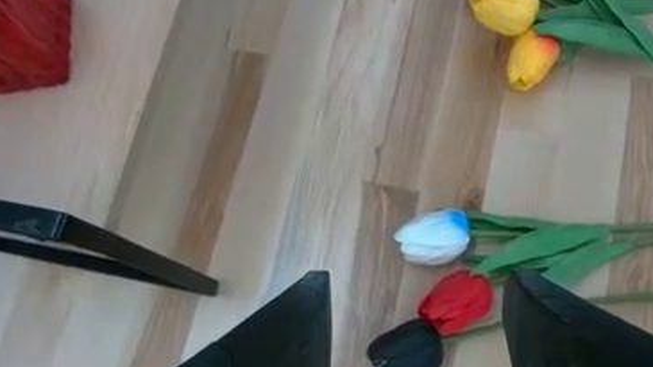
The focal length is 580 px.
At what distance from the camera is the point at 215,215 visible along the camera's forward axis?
1.366 ft

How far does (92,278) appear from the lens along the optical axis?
16.38 inches

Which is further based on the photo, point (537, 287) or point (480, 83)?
point (480, 83)

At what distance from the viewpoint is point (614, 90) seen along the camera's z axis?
398mm

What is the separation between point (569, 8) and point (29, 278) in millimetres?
427

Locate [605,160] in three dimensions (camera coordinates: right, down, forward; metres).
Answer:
(0.192, -0.016, 0.385)

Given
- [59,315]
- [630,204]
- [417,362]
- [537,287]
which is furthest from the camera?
[59,315]

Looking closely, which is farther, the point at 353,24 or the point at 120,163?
the point at 353,24

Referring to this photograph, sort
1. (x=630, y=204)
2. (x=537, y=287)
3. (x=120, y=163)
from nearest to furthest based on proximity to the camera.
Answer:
(x=537, y=287)
(x=120, y=163)
(x=630, y=204)

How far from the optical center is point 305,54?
1.458ft

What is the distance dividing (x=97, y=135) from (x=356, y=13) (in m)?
0.240

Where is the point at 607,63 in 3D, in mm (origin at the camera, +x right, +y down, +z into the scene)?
(203, -87, 405)

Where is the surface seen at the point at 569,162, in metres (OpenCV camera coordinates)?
(0.168, -0.015, 0.388)

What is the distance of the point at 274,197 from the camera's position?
414 millimetres

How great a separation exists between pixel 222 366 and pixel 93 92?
0.811 ft

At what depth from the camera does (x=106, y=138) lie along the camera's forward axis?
27.8 centimetres

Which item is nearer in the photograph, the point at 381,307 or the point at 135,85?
the point at 135,85

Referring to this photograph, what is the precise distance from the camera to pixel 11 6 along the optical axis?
26.2 cm

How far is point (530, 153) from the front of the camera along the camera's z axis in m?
0.395

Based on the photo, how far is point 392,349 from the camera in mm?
342

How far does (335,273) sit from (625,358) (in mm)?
328

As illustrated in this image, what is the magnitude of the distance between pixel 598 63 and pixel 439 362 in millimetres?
242

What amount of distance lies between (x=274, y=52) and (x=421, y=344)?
0.798ft
